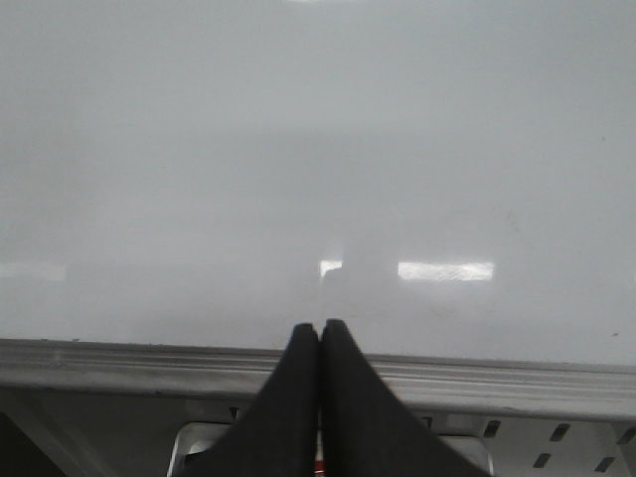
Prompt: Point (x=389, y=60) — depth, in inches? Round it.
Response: 7 in

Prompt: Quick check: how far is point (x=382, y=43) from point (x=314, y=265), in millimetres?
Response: 89 mm

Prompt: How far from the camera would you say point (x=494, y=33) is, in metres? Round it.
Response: 0.18 m

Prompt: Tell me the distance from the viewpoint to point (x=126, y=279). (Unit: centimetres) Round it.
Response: 20 cm

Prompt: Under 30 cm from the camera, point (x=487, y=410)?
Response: Yes

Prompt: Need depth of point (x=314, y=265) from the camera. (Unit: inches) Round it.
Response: 7 in

